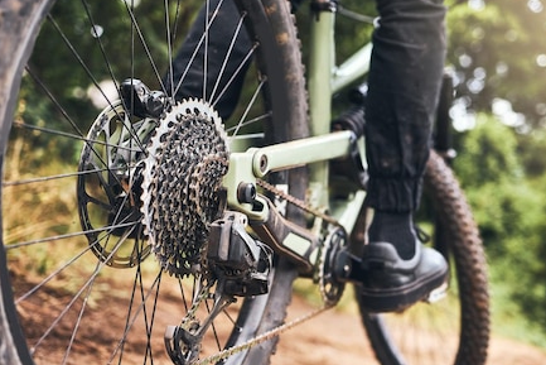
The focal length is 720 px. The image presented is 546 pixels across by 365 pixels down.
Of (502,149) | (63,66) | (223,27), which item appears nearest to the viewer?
(223,27)

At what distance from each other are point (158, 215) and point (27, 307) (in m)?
1.16

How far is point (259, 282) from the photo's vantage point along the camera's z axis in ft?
4.18

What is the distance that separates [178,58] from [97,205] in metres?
0.37

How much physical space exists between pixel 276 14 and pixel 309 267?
536 mm

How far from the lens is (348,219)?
5.79 ft

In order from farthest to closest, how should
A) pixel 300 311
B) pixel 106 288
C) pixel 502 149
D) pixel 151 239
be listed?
pixel 502 149
pixel 300 311
pixel 106 288
pixel 151 239

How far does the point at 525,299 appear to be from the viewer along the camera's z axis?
6.04 metres

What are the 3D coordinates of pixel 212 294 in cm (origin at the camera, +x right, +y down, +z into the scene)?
(-11, 20, 129)

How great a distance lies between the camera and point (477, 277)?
208 centimetres

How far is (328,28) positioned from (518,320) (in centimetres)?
434

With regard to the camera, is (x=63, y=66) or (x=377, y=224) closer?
(x=377, y=224)

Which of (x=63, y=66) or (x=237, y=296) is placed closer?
(x=237, y=296)

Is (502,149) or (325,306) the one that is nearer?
(325,306)

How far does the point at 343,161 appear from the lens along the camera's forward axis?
177cm

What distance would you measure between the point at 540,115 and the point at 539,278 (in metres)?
5.60

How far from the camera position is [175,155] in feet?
3.76

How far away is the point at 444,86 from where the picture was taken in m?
2.22

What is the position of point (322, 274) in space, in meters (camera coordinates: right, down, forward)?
(0.11, 0.21, 1.59)

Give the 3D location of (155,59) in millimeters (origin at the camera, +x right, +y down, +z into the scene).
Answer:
(-544, -568, 3395)

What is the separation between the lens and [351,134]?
176cm

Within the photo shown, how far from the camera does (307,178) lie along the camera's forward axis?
158cm

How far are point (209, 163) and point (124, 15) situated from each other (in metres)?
2.35
